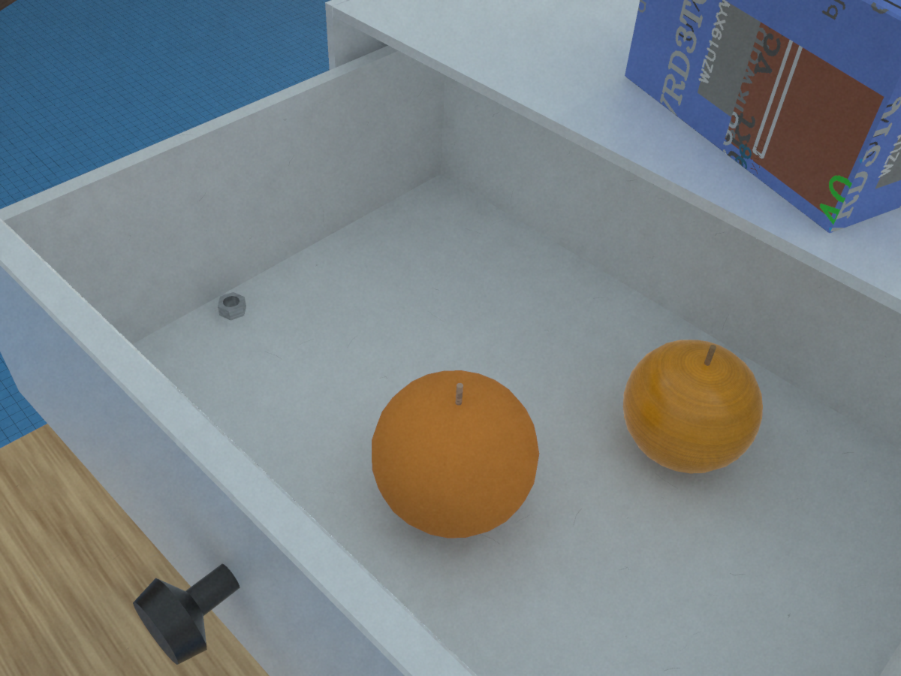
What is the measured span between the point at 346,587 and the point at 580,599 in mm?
157

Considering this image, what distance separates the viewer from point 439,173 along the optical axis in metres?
0.548

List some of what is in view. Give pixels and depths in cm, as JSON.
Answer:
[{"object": "nut", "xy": [230, 302], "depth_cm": 45.4}]

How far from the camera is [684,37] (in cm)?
34.9

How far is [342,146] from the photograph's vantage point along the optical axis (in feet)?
1.539

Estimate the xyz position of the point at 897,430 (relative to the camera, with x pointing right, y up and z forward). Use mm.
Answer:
(208, -43, 402)

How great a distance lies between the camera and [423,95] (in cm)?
49.7

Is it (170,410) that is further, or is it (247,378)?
(247,378)

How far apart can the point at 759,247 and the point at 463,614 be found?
8.54 inches

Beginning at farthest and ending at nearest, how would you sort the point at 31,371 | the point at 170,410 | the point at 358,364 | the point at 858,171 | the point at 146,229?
the point at 358,364
the point at 146,229
the point at 31,371
the point at 858,171
the point at 170,410

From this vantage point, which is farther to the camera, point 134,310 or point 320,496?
point 134,310

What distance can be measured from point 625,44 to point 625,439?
18.9 centimetres

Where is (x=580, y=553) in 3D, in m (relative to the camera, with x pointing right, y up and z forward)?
(0.054, -0.090, 0.360)

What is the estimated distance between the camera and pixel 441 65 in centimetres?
39.4

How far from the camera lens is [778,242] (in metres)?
0.314

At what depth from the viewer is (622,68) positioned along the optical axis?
1.301ft

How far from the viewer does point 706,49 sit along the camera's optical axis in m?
0.340

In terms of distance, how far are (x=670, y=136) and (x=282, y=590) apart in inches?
9.34
